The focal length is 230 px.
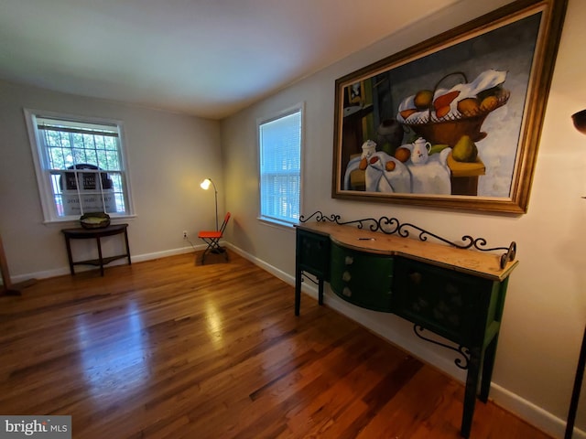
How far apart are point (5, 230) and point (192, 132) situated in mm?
2714

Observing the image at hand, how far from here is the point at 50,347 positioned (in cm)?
182

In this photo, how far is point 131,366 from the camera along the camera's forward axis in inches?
64.9

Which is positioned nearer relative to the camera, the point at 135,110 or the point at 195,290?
the point at 195,290

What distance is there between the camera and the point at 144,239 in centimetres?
376

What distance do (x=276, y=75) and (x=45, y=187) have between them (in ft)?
10.9

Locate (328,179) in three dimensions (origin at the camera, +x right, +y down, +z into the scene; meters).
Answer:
(0.36, -0.41, 2.33)

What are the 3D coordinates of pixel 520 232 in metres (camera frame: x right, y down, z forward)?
(1.28, 0.07, 1.28)

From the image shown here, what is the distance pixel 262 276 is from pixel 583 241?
9.44 ft

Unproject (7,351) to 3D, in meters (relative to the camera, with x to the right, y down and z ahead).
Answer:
(-2.21, 1.02, 1.76)

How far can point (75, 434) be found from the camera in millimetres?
1200

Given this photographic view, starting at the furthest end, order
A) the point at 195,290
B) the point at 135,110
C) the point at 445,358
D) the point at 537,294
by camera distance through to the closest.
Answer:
the point at 135,110
the point at 195,290
the point at 445,358
the point at 537,294

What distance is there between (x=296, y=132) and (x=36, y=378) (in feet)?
9.78

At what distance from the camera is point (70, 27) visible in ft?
5.42

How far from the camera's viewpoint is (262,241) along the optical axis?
3.47 m

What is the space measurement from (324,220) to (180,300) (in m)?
1.84

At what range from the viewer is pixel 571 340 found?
117 cm

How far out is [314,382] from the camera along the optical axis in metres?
1.53

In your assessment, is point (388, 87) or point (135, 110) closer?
point (388, 87)

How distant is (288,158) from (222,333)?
2.03 meters

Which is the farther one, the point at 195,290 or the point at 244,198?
the point at 244,198

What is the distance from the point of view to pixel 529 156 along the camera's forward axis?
121 centimetres

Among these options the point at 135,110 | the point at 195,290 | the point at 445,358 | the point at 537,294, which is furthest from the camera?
the point at 135,110
